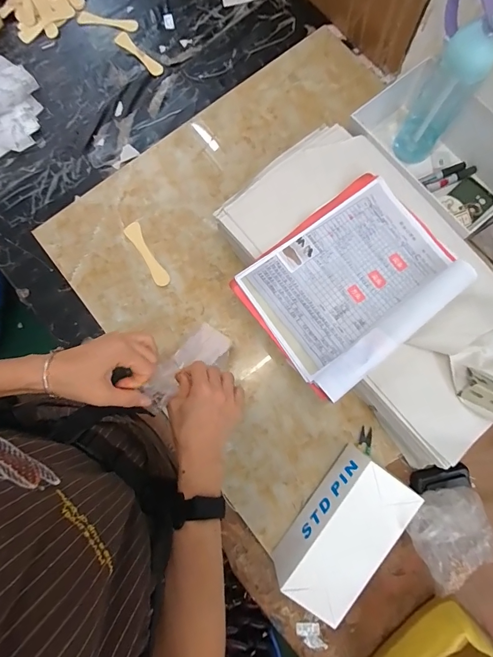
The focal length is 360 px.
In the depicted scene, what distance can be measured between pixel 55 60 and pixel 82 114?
166 mm

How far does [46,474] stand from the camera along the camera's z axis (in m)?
0.312

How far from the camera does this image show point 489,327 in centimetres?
52.7

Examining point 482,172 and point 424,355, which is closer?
point 424,355

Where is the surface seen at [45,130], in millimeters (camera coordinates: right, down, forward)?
(-461, -453, 830)

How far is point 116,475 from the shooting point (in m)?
0.415

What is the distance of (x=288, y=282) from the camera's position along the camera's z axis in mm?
607

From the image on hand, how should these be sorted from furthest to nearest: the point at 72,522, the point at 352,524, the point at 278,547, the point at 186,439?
the point at 278,547 → the point at 352,524 → the point at 186,439 → the point at 72,522

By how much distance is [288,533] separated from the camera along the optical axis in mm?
632

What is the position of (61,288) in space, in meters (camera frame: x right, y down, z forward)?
(-0.382, -0.082, 0.747)

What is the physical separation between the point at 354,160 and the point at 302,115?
0.241 m

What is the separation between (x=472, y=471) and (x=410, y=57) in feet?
2.673

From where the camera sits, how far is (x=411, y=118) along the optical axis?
2.394 ft

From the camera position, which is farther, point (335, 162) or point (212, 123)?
point (212, 123)

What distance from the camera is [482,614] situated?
0.663 meters

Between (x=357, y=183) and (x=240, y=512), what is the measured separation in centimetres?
61.6

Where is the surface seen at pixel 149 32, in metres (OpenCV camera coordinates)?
(-0.231, -0.705, 0.863)

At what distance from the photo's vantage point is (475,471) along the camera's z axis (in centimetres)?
68.4

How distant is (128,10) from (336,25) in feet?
1.640

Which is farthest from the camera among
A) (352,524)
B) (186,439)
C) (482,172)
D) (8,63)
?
(8,63)

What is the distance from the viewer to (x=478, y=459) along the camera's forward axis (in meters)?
0.689

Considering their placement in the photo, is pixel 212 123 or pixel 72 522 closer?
pixel 72 522

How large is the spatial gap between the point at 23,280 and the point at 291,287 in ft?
1.829
